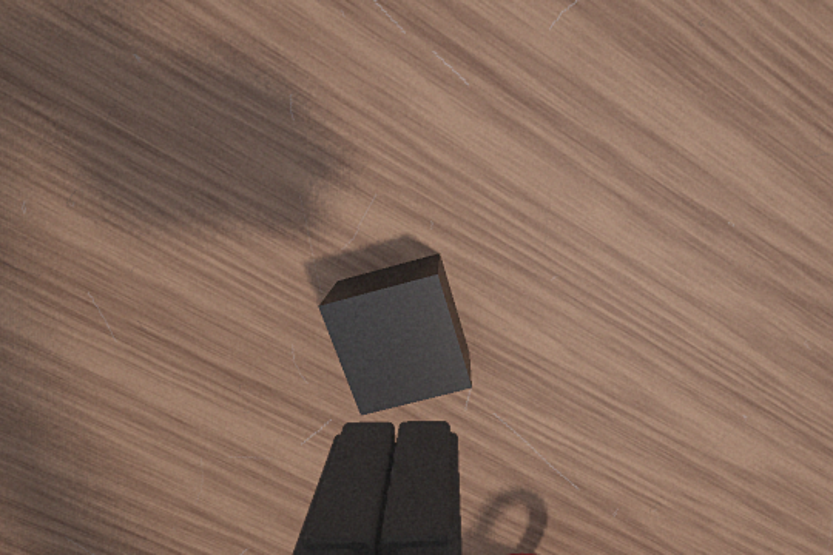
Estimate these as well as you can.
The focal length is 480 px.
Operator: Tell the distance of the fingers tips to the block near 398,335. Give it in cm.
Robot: 9.7
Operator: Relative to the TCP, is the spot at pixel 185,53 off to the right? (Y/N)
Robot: N
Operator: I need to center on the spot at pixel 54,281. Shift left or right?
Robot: left
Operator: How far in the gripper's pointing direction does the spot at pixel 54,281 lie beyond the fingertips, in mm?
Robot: 130
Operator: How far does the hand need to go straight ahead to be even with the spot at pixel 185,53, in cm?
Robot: 13.0
